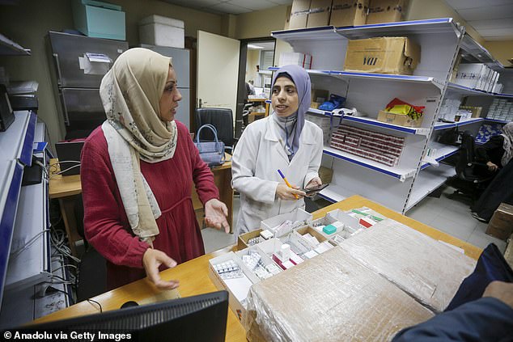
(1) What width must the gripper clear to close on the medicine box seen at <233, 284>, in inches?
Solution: 4.5 in
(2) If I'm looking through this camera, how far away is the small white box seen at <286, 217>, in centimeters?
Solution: 110.2 cm
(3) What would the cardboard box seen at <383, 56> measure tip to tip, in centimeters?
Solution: 47.1 cm
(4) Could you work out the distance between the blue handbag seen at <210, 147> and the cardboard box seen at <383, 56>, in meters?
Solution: 1.266 m
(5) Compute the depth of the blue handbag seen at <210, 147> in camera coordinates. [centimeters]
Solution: 206.4 cm
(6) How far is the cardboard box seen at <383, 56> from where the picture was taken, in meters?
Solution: 1.814 m
